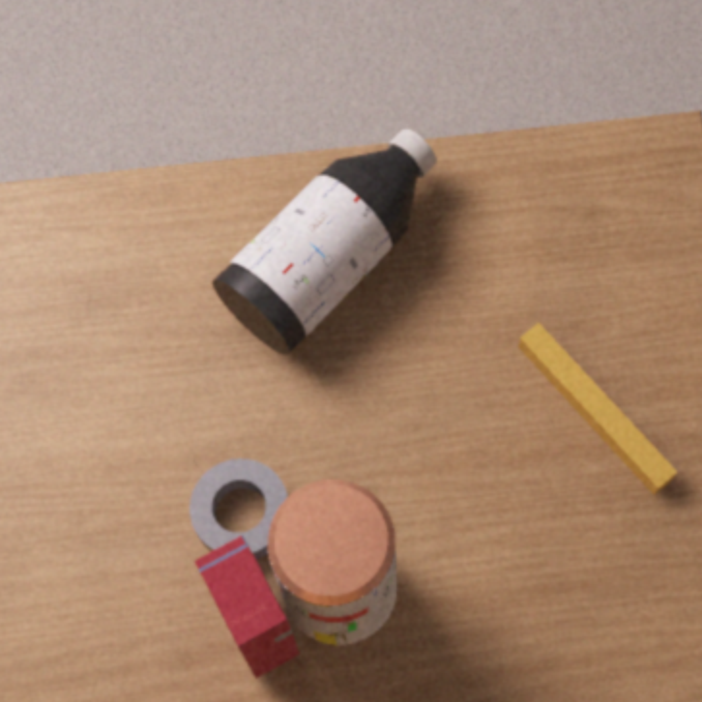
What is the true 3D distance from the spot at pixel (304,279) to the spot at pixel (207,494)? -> 14 centimetres
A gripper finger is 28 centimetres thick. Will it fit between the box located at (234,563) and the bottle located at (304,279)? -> no
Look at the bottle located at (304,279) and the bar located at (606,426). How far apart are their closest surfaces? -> 10 centimetres
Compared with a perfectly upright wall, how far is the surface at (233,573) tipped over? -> 90 deg
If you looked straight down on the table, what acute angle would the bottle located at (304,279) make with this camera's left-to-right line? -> 48 deg
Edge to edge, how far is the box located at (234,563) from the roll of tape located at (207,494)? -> 1 centimetre
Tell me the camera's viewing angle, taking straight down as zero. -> 20 deg
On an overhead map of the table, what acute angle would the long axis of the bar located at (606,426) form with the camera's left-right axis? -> 51 deg
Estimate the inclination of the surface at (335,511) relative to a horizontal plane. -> 0 deg
